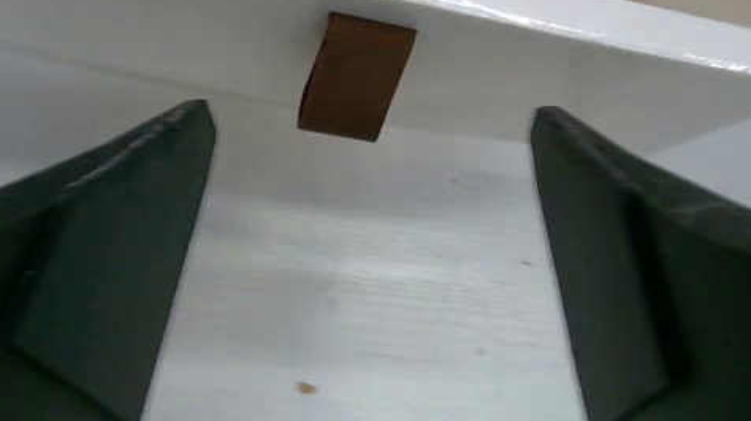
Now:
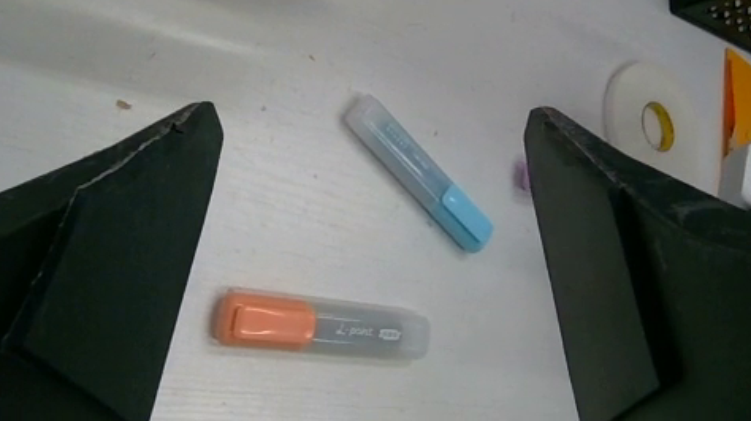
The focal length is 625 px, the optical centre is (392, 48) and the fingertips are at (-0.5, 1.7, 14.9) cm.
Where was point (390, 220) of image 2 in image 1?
out of view
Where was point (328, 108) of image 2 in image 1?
[560, 332]
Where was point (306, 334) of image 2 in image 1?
out of view
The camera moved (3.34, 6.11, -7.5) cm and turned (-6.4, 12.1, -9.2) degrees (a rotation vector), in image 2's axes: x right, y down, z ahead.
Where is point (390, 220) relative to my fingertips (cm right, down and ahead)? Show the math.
In image 1: out of view, so can't triangulate
Depth by eye ≈ 36.1 cm
Right of the camera = (x − centre x) × depth ÷ focal length = (390 − 392) × 36.1 ÷ 625 = -0.1 cm
Down from the camera = (y − centre y) × depth ÷ focal length = (220 − 48) × 36.1 ÷ 625 = 9.9 cm
From the fingertips = (right, down, depth) − fingertips = (-0.1, 9.9, 36.1) − (-0.5, 1.7, 14.9) = (0.4, 8.2, 21.2) cm
Between the fingers? no
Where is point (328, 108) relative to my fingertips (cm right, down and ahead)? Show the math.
In image 1: (560, 332)
Lens distortion: small
With the camera's turn undone = (560, 332) rotated by (6.4, -12.1, 9.2) degrees = (382, 257)
Disparity in y = 257 − 108 = 149 px
Pixels from centre = 257 − 48 = 209 px
Depth = (focal length × move down − pixels from centre × move ahead) ÷ disparity = (625 × 6.11 − 209 × (-7.5)) ÷ 149 = (3818.75 − (-1567.5)) ÷ 149 = 5386.25 ÷ 149 = 36.1 cm
Right of the camera = (x − centre x) × depth ÷ focal length = (328 − 392) × 36.1 ÷ 625 = -3.7 cm
Down from the camera = (y − centre y) × depth ÷ focal length = (108 − 48) × 36.1 ÷ 625 = 3.5 cm
From the fingertips = (right, down, depth) − fingertips = (-3.7, 3.5, 36.1) − (-0.5, 1.7, 14.9) = (-3.2, 1.8, 21.2) cm
Between the fingers? no
